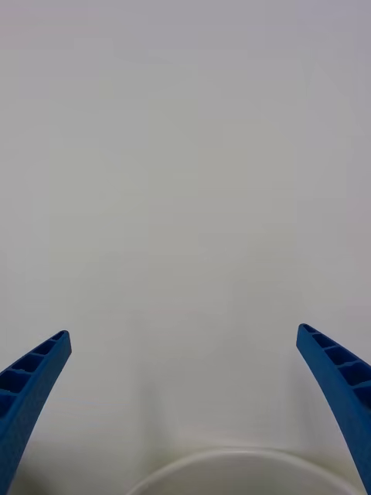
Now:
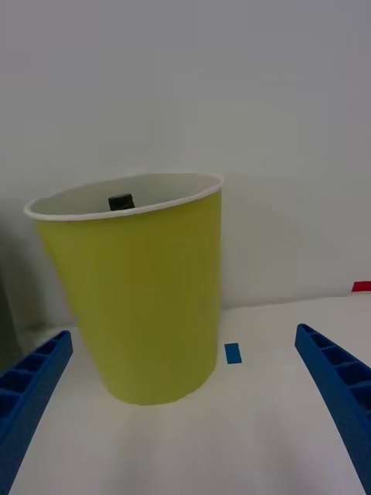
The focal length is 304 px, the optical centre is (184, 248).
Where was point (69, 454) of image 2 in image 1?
out of view
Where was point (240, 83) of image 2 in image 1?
out of view
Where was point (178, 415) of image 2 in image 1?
out of view
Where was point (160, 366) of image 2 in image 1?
out of view
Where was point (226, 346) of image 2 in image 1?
out of view
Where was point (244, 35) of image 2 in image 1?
out of view
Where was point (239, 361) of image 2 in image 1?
out of view
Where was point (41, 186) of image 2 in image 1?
[87, 447]
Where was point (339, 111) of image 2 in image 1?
out of view
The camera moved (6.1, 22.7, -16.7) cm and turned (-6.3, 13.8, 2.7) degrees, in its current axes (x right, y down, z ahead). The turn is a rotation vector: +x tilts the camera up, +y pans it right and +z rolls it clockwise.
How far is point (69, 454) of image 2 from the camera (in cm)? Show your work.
Match in image 1: out of view, so can't triangulate
Estimated depth ≈ 29.6 cm
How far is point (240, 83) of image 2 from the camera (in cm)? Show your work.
Match in image 1: out of view, so can't triangulate
Estimated depth ≈ 36.9 cm
